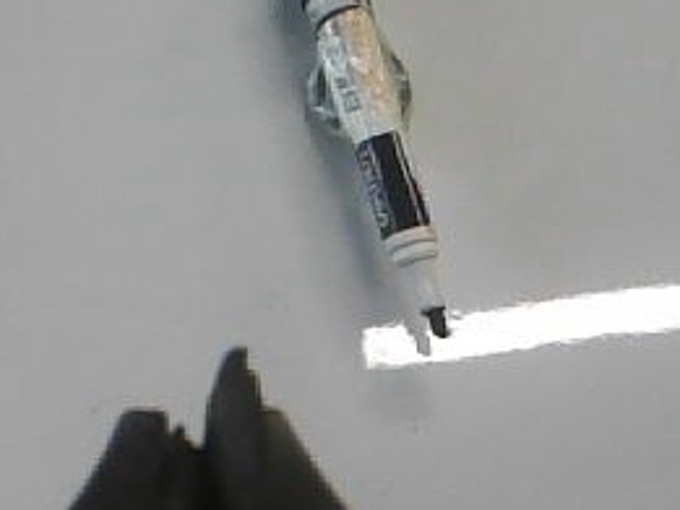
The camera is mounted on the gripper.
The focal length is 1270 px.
Prompt: Give me the range from the camera to the point at [48, 240]. (Unit: millimetres) Say it as you would aloud.
Response: Three hundred seventy-eight millimetres.

Prompt: How far away from the viewer does the point at [366, 451] sit? (Unit: millimetres) Say it as you would aloud.
Response: Three hundred sixty-nine millimetres.

Prompt: The point at [558, 316] closer than 800 millimetres to the lens?
Response: Yes.

